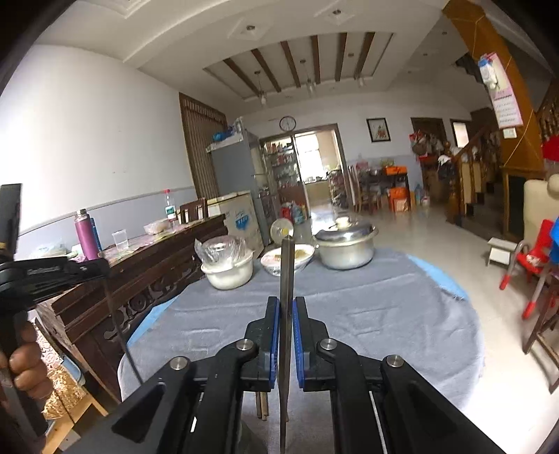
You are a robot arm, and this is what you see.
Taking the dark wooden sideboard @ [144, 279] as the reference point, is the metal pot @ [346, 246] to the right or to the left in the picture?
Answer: Right.
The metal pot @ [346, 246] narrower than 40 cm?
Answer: Yes.
